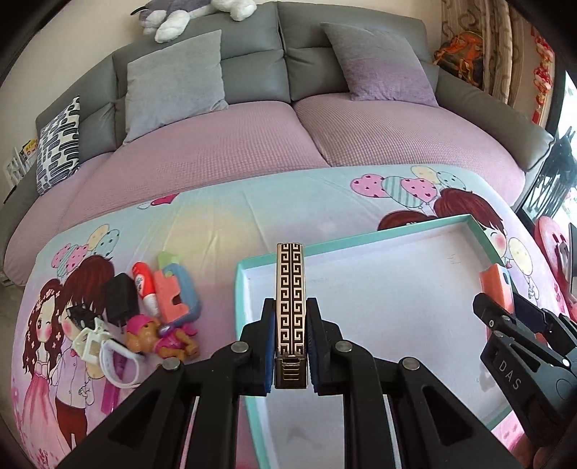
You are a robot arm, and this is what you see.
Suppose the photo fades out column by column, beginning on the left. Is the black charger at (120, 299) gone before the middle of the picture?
yes
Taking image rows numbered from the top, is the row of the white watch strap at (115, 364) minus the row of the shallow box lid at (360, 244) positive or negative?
positive
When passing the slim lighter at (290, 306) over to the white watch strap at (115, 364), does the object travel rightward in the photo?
no
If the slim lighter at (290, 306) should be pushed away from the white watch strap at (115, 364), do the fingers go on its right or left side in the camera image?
left
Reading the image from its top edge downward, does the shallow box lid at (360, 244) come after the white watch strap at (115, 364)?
no
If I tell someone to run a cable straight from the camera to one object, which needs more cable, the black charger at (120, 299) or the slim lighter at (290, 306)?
the black charger
